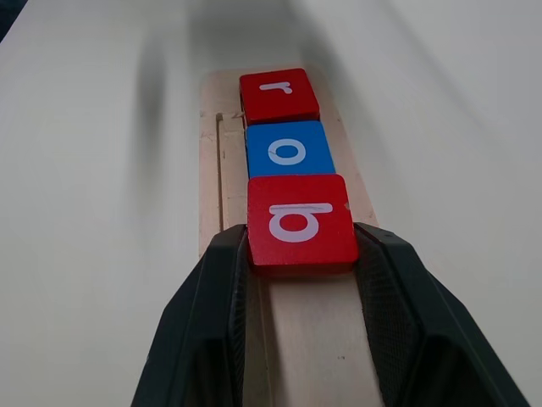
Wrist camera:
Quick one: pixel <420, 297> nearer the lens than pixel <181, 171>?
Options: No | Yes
Yes
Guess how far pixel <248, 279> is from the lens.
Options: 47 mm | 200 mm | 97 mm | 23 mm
97 mm
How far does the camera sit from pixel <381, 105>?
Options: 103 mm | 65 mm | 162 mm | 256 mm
162 mm
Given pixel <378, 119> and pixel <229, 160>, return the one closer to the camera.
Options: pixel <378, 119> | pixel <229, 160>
pixel <229, 160>
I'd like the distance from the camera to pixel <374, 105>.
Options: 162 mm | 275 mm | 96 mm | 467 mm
162 mm
